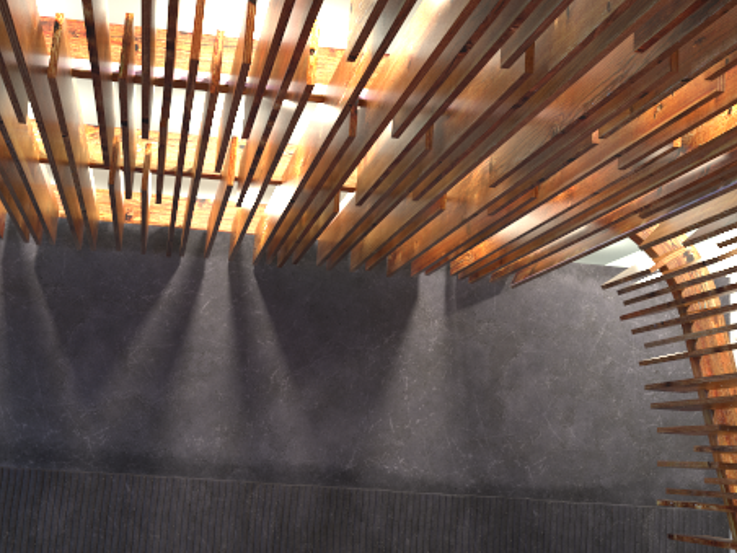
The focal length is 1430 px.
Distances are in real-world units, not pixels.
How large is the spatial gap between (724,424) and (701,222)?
3.36 ft

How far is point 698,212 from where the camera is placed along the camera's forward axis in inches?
231

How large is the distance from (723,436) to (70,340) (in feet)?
11.5

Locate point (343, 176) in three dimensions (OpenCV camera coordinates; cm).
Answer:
(-10, -38, 542)

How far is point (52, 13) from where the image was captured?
19.1ft

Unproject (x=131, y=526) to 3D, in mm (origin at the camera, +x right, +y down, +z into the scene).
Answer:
(-1256, 1303, 7904)

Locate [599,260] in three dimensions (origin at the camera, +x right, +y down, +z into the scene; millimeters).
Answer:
(1844, -134, 11477)

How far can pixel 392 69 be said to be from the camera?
437 cm

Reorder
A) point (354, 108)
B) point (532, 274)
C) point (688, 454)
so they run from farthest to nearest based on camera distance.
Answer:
point (688, 454) > point (532, 274) > point (354, 108)

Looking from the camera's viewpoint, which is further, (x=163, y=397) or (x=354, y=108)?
(x=163, y=397)

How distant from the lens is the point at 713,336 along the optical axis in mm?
6811

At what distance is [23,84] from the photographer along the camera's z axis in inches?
185

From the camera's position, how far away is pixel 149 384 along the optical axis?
8.02 meters

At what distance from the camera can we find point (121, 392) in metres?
8.00

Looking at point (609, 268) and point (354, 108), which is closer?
point (354, 108)

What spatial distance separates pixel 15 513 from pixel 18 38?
4.48 m

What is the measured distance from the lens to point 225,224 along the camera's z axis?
8.19 m

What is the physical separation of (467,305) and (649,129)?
3952 millimetres

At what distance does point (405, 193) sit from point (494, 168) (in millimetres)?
454

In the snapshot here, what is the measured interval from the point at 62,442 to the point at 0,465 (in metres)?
0.33

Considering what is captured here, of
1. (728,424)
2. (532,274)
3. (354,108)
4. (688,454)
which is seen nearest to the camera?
(354,108)

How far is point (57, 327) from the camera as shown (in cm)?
798

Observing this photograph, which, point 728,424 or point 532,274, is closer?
point 728,424
